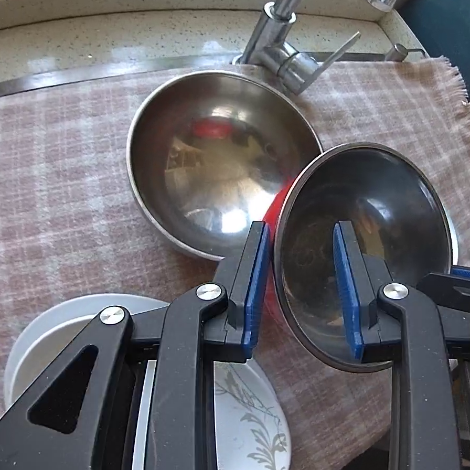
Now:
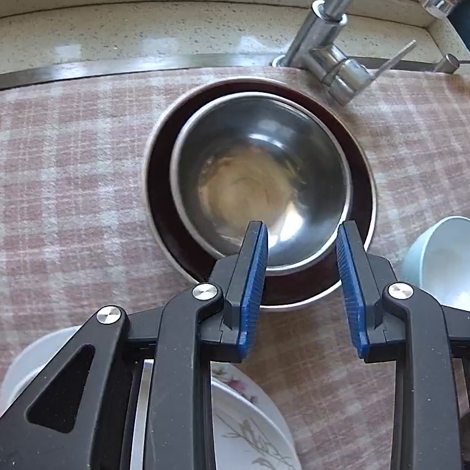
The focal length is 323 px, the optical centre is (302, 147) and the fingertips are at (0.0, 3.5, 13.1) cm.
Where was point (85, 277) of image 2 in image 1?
[77, 258]
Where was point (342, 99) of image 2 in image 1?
[296, 89]
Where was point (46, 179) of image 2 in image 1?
[37, 174]
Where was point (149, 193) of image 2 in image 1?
[134, 178]
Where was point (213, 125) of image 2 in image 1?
[182, 114]
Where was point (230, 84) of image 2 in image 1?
[195, 79]
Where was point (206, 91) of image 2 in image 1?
[175, 87]
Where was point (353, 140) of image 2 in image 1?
[308, 125]
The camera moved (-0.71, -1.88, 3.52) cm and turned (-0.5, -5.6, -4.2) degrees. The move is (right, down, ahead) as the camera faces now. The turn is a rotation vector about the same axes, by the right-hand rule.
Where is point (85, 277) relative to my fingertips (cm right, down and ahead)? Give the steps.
Match in image 1: (77, 258)
Lens distortion: too large to triangulate
Depth by eye ≈ 16.9 cm
Right of the camera ≈ -14.7 cm
Down from the camera ≈ 8.8 cm
Offset = (right, down, depth) − fingertips = (-14.7, 8.8, 16.9) − (0.0, 3.5, 13.1) = (-14.7, 5.3, 3.8) cm
If I closed now, would that point be between the fingertips? no
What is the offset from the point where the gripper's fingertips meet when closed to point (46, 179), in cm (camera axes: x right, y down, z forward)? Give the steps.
Match in image 1: (37, 174)
Lens distortion: too large to triangulate
Depth by eye ≈ 18.4 cm
Right of the camera ≈ -19.1 cm
Down from the camera ≈ 2.4 cm
Offset = (right, down, depth) − fingertips = (-19.1, 2.4, 18.4) − (0.0, 3.5, 13.1) = (-19.1, -1.1, 5.3) cm
If I closed now, would that point be between the fingertips? no
